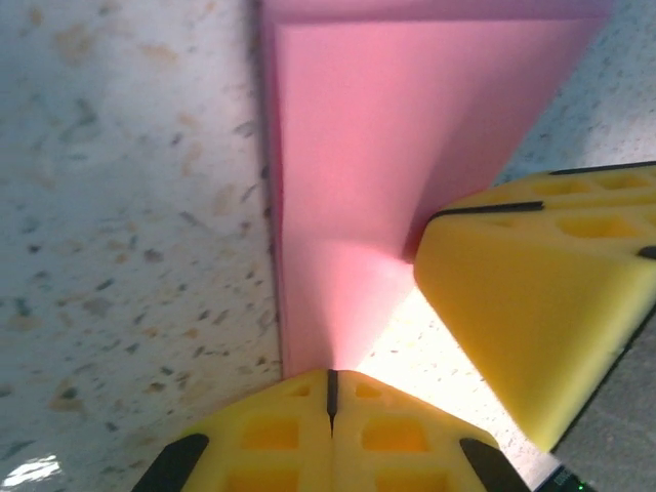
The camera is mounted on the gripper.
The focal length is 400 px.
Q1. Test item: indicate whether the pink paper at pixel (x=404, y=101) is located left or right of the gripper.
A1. right

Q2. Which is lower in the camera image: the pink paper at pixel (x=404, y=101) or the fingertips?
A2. the fingertips

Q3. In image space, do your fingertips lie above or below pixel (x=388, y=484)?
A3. above

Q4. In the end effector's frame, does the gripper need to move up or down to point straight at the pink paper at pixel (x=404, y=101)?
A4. up

